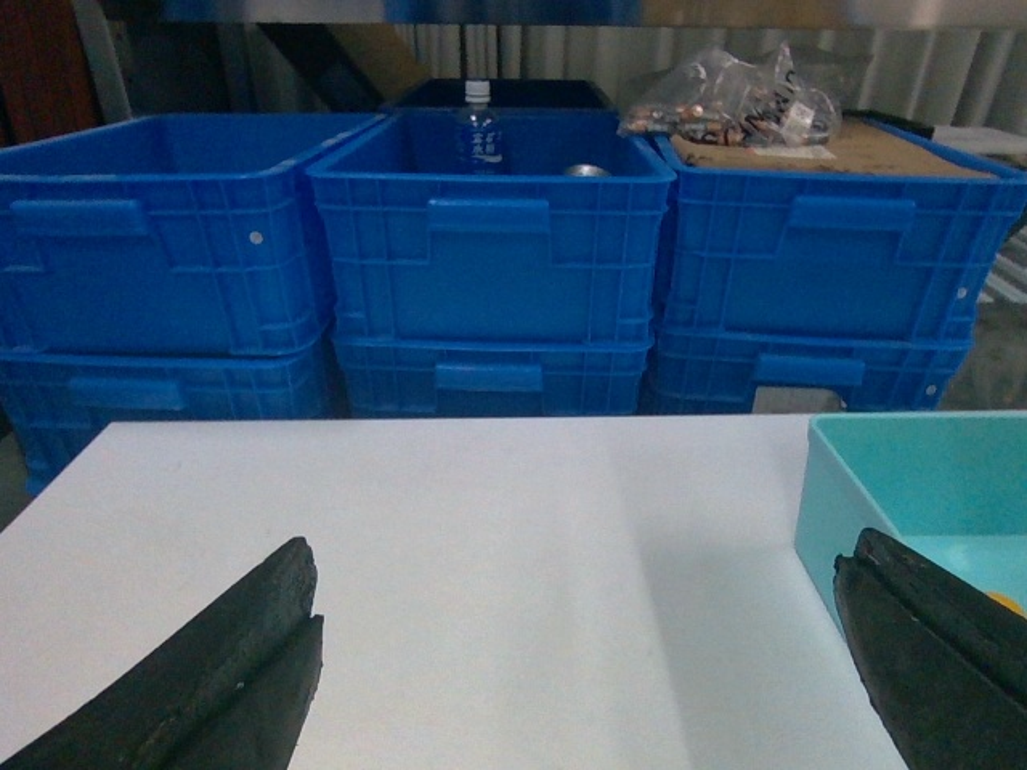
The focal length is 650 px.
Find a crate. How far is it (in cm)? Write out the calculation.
Location: (525, 255)
Endpoints: (326, 226), (658, 226)
Span in the image = 658 - 326 = 332 px
Real span ~ 29.1 cm
Distance = focal length * real span / span in the image = 650 * 29.1 / 332 = 57.0 cm
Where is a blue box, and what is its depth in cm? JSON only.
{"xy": [772, 252], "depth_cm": 60.9}
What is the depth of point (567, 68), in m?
1.922
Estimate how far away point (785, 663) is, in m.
0.374
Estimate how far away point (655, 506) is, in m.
0.498
